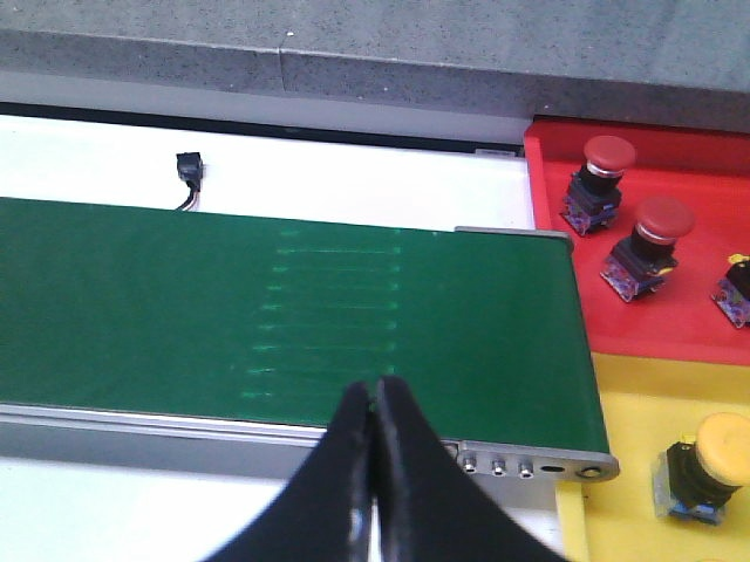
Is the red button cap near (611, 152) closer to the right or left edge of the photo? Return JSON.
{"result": "right"}

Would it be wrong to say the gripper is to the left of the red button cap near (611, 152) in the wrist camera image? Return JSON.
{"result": "no"}

